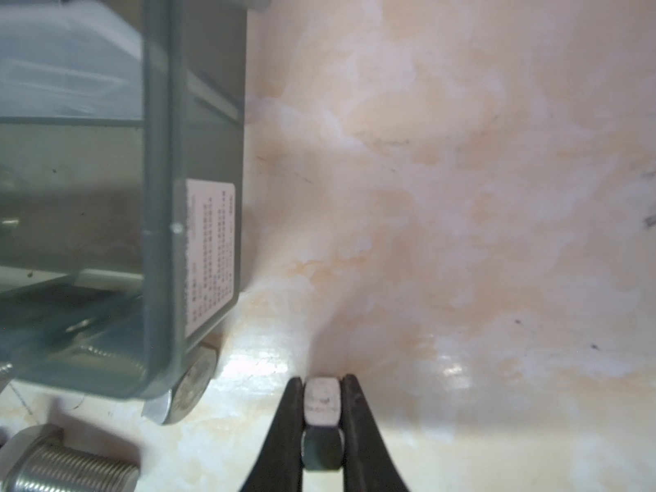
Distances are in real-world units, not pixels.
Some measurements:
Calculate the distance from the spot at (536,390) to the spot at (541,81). Just about 9.7 cm.
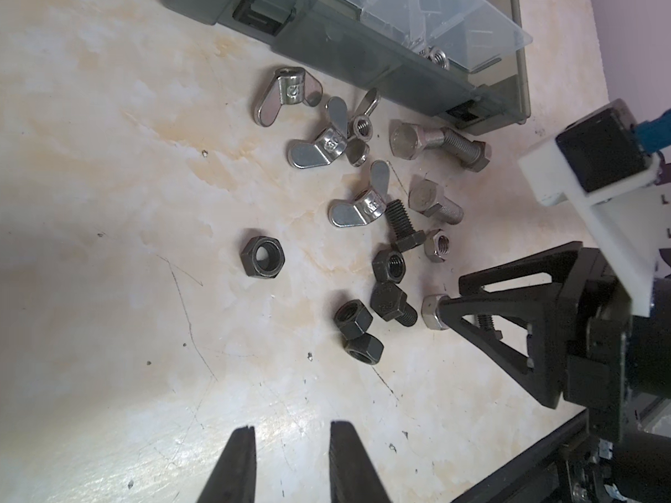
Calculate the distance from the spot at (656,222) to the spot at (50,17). Just about 29.2 cm.
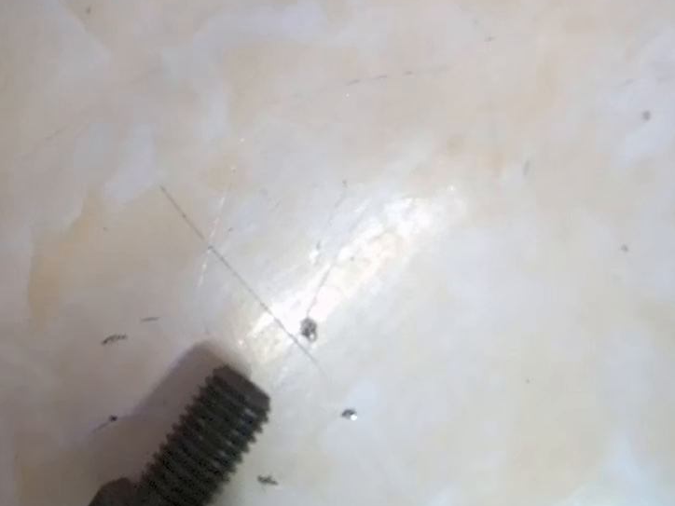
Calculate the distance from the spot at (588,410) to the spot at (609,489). Just about 1.5 cm.
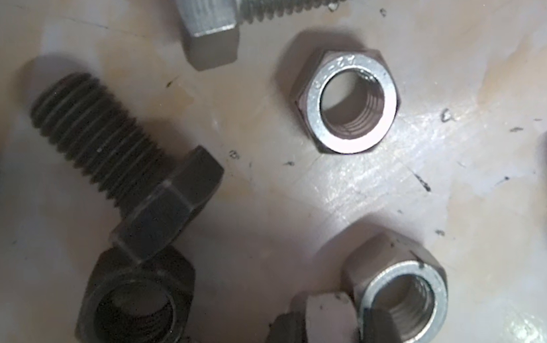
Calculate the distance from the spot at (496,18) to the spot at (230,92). Just about 6.8 cm.
